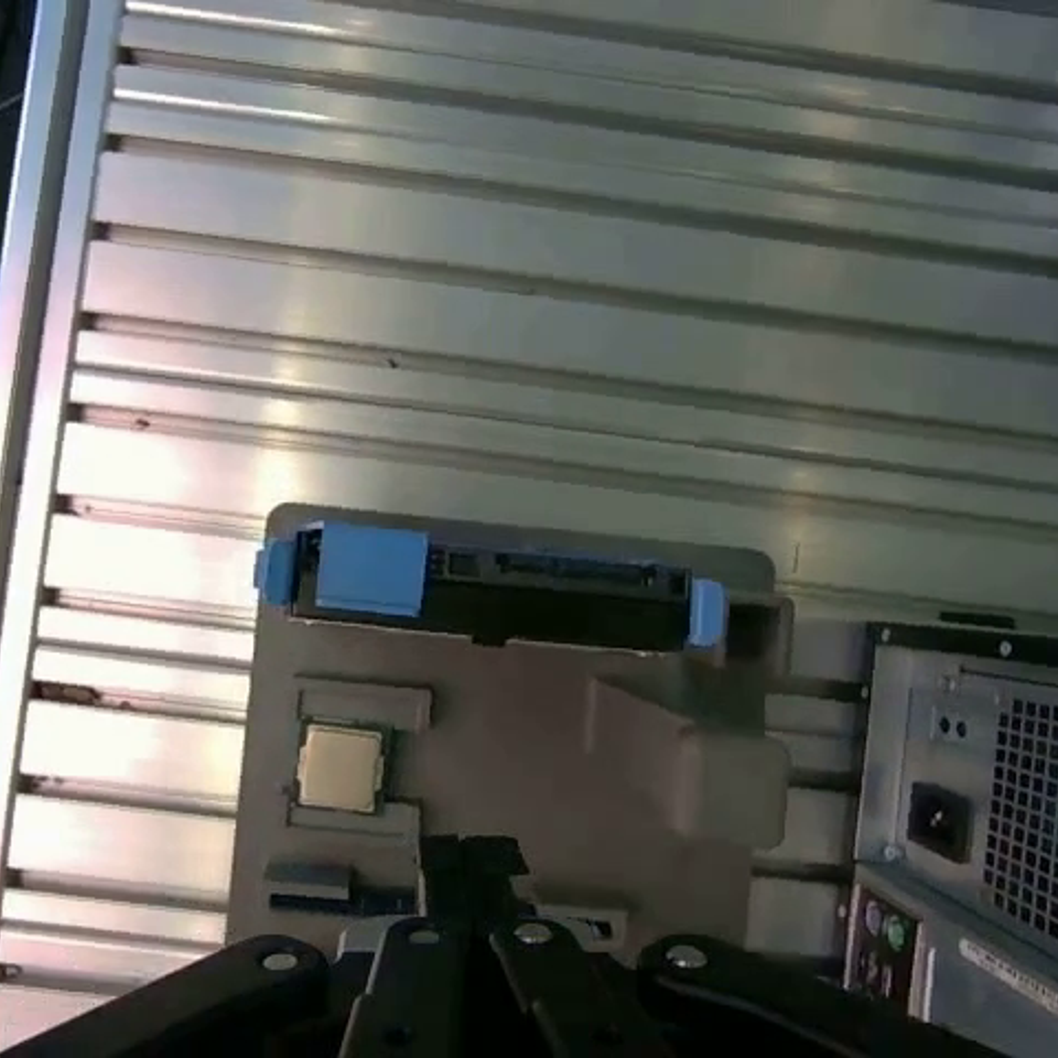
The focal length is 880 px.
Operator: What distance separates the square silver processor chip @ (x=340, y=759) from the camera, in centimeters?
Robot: Roughly 35.1 cm
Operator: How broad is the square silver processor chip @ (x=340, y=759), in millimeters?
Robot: Roughly 34 mm
